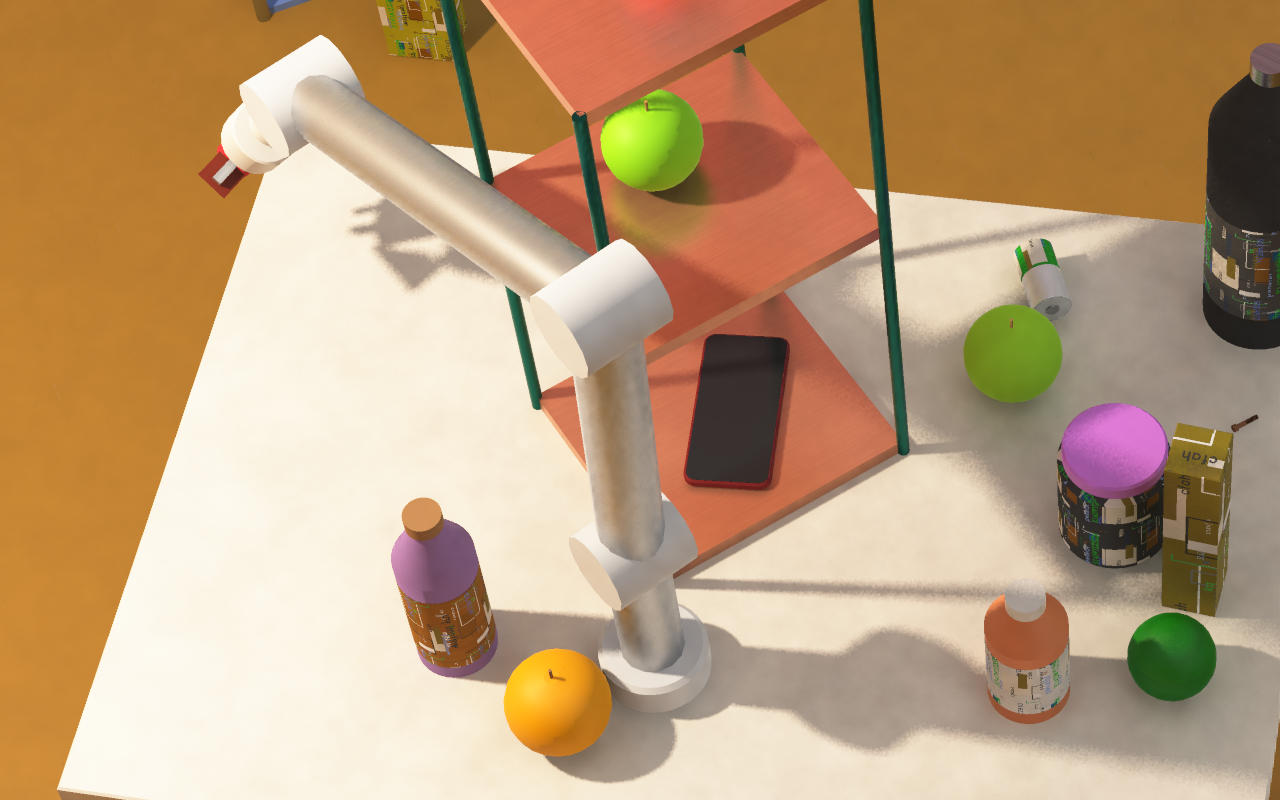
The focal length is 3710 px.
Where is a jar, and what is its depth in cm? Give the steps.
Location: (1112, 485)
Edges: (1105, 567), (1117, 403)
Apparent span = √((1117 − 1105)² + (567 − 403)²) = 164 px
Actual span ≈ 13.2 cm
Distance = focal length × actual span / apparent span = 3710 × 13.2 / 164 = 298.6 cm
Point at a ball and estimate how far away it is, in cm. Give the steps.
Location: (1171, 656)
Edges: (1152, 617), (1191, 696)
Apparent span = √((1191 − 1152)² + (696 − 617)²) = 88 px
Actual span ≈ 6.6 cm
Distance = focal length × actual span / apparent span = 3710 × 6.6 / 88 = 278.2 cm
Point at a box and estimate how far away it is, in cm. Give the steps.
Location: (1196, 519)
Edges: (1163, 518), (1228, 521)
Apparent span = √((1228 − 1163)² + (521 − 518)²) = 65 px
Actual span ≈ 4.8 cm
Distance = focal length × actual span / apparent span = 3710 × 4.8 / 65 = 274.0 cm
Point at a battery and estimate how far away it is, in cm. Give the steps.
Location: (1042, 278)
Edges: (1029, 240), (1055, 319)
Apparent span = √((1055 − 1029)² + (319 − 240)²) = 83 px
Actual span ≈ 7.0 cm
Distance = focal length × actual span / apparent span = 3710 × 7.0 / 83 = 312.9 cm
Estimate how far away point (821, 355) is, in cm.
300.5
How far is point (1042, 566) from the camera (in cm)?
288.5
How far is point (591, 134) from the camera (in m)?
2.795
